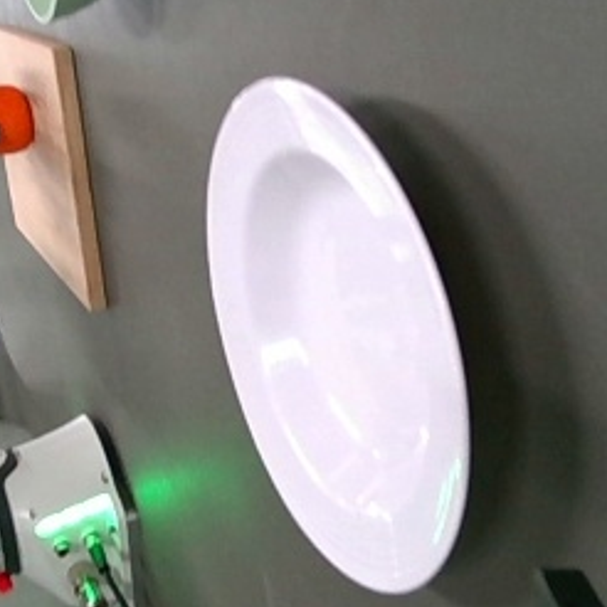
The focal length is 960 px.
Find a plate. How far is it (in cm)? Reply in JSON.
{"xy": [331, 309], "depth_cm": 44.3}
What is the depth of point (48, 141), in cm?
88.1
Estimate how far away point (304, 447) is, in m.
0.463
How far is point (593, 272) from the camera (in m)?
0.294
